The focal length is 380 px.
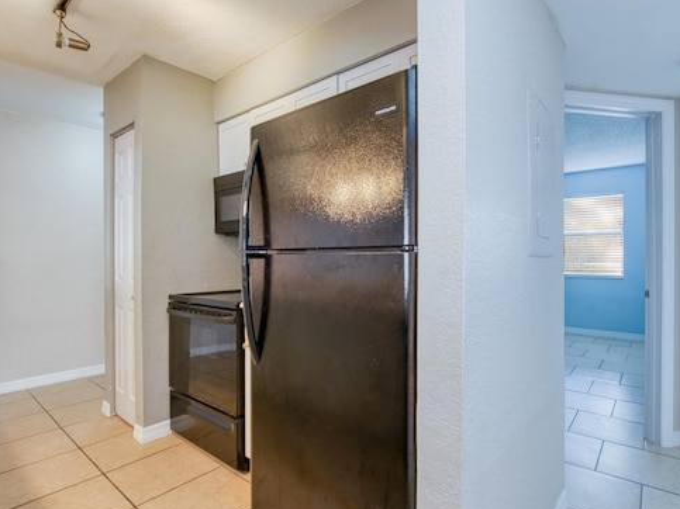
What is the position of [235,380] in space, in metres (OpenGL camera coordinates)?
(-0.55, -0.69, -2.13)

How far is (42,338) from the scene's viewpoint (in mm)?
3807

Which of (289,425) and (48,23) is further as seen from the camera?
(48,23)

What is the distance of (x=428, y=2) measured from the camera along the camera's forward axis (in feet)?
3.12

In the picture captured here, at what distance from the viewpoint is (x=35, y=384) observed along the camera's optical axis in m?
3.75

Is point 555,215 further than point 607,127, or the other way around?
point 607,127

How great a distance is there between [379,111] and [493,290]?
2.07ft

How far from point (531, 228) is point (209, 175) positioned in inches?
91.3

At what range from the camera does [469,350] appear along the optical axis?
2.98ft

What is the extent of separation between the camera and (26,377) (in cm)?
371

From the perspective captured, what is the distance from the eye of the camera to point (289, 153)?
143 cm

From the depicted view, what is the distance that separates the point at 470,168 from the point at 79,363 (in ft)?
14.4

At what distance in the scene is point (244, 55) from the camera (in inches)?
97.8

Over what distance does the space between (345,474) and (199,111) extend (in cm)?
257

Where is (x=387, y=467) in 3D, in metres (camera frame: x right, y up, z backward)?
(0.15, -0.63, -1.10)

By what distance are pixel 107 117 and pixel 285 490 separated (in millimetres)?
2859

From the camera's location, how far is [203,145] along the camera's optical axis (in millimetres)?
2843

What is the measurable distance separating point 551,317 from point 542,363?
0.74 feet

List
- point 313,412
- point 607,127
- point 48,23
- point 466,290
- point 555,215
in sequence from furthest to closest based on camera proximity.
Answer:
point 607,127
point 48,23
point 555,215
point 313,412
point 466,290

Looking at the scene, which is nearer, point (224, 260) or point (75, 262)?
point (224, 260)

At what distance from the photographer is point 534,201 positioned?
1.33 meters

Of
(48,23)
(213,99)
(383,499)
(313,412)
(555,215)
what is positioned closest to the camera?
(383,499)

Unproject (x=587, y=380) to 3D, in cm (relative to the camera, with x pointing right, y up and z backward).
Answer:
(247, -125, -345)
